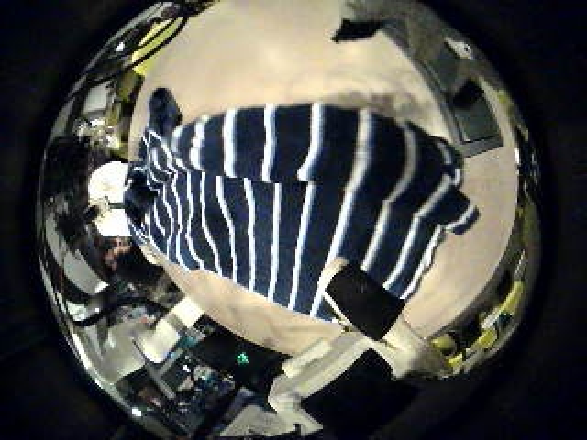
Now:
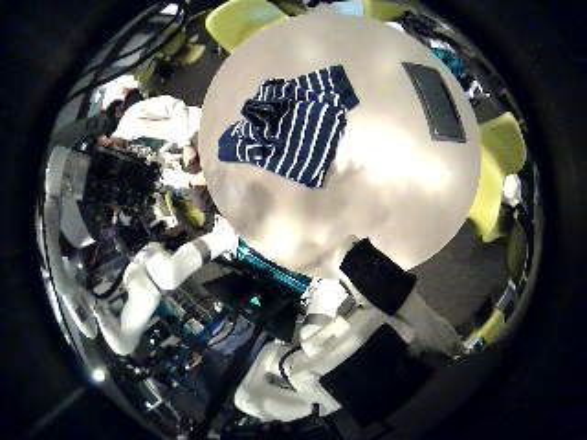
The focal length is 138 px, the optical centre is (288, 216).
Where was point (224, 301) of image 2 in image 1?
[211, 366]
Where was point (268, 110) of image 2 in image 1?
moved
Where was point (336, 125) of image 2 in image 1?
moved
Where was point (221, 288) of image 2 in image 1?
[207, 347]
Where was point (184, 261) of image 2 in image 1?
[163, 337]
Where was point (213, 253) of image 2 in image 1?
[188, 324]
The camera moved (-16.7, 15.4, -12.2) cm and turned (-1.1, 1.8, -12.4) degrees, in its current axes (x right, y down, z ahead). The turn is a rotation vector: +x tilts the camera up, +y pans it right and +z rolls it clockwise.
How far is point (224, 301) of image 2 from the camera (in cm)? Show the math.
Same point in image 1: (211, 366)
Lens distortion: too large to triangulate
Depth ≈ 39.3 cm
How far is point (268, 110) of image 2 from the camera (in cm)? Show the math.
Same point in image 1: it moved, so can't triangulate
Depth ≈ 19.9 cm
